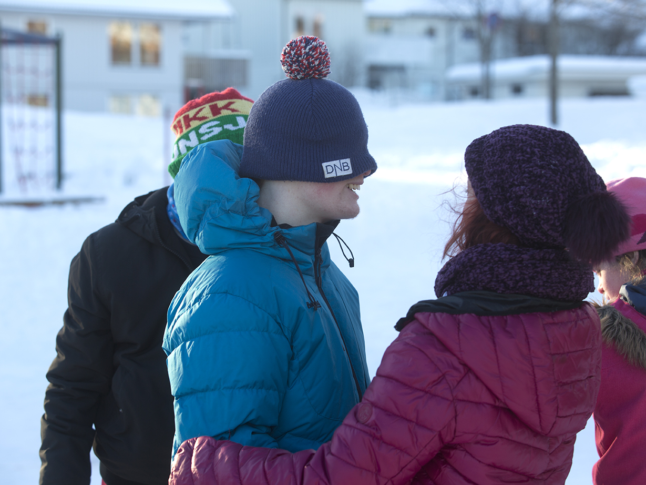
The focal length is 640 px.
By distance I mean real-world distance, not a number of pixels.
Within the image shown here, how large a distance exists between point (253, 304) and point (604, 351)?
104 cm

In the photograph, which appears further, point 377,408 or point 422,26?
point 422,26

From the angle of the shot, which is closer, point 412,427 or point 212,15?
point 412,427

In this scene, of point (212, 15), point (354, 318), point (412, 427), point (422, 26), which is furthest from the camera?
point (422, 26)

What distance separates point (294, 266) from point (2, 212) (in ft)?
28.5

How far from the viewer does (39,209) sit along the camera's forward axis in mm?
9570

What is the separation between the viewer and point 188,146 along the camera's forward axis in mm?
2218

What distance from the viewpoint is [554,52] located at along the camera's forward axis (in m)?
19.0

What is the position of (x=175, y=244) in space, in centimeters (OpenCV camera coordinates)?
(-49, 1, 216)

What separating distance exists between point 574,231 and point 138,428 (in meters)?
1.50

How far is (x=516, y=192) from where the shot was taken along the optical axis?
1273 millimetres

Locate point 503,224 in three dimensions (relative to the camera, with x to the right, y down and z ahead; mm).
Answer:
(376, -38, 1333)

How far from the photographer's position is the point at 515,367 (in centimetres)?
125

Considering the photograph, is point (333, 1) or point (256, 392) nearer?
point (256, 392)

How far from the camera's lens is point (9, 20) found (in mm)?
24023

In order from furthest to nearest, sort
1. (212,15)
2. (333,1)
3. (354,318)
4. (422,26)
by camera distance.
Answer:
(422,26) > (333,1) > (212,15) > (354,318)

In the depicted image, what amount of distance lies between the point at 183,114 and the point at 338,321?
1.07 m

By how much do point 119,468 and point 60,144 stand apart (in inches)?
442

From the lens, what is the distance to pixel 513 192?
1.28 m

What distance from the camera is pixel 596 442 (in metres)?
1.88

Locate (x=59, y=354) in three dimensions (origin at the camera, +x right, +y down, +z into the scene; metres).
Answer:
(-0.87, 0.37, 2.15)

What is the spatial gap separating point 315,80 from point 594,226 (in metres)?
0.74

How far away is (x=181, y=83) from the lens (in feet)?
83.2
